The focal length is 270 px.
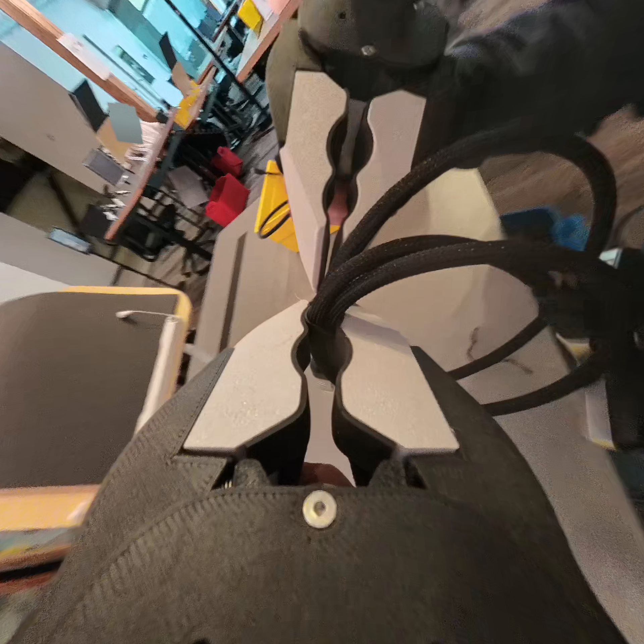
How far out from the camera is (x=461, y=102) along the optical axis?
204mm

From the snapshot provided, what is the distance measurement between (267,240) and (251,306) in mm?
187

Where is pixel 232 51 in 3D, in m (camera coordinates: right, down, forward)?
(-1.577, -4.785, 4.785)

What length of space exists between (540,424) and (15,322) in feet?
2.39

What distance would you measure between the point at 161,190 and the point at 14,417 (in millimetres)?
4069

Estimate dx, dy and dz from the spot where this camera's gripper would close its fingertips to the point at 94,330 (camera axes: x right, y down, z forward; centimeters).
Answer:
(-36.0, 2.4, 28.5)

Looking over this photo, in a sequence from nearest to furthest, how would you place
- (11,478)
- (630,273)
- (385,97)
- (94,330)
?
(385,97) < (630,273) < (11,478) < (94,330)

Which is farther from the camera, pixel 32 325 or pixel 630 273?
pixel 32 325

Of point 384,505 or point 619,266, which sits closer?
point 384,505

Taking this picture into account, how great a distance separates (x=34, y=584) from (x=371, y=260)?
2398mm

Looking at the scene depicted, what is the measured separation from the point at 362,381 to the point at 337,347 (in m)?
0.03

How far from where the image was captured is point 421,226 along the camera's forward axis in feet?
1.30

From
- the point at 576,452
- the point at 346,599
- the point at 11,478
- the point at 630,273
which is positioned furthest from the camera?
the point at 11,478

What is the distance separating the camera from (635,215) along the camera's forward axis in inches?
29.23

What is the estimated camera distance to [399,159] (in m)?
0.12

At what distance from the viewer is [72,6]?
177.22 inches

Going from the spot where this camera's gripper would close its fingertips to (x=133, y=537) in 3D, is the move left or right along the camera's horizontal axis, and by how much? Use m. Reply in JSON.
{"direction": "left", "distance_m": 0.032}

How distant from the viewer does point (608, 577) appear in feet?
0.61

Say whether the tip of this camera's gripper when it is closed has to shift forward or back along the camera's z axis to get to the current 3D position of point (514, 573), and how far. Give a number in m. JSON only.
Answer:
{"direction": "back", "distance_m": 0.101}

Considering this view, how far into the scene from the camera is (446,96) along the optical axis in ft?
0.42

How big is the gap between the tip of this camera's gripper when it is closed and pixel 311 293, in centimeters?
37.0

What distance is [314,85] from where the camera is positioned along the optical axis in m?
0.12

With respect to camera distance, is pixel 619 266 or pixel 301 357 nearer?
pixel 301 357

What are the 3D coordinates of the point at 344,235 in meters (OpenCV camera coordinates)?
(0.009, -0.036, 0.111)

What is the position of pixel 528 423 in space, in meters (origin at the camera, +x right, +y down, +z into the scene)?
(0.185, 0.091, 0.242)

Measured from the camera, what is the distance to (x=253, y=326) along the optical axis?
60.0cm

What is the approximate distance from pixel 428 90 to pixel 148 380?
445 mm
